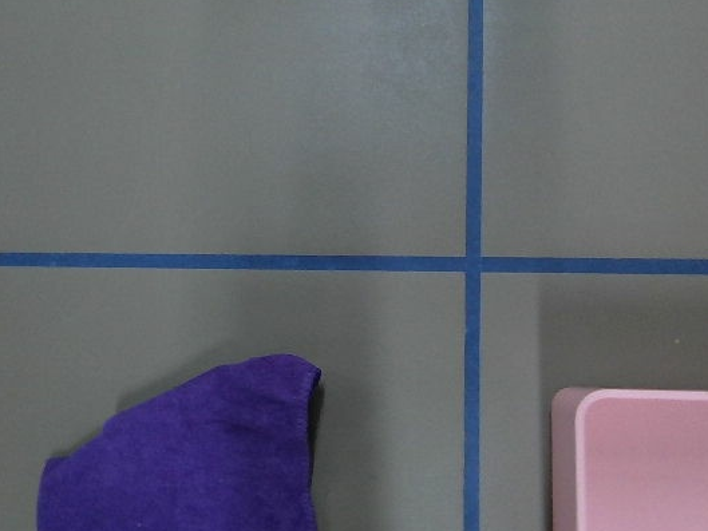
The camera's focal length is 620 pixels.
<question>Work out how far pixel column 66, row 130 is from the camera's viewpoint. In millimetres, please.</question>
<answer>446 mm</answer>
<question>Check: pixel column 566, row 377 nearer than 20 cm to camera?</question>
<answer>no</answer>
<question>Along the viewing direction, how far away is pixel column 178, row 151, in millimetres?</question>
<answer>435 mm</answer>
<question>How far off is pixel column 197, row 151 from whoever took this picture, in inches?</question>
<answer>17.1 in</answer>
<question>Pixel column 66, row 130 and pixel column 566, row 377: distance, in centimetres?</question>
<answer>38.4 cm</answer>
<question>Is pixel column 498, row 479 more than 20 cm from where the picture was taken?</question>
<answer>yes</answer>
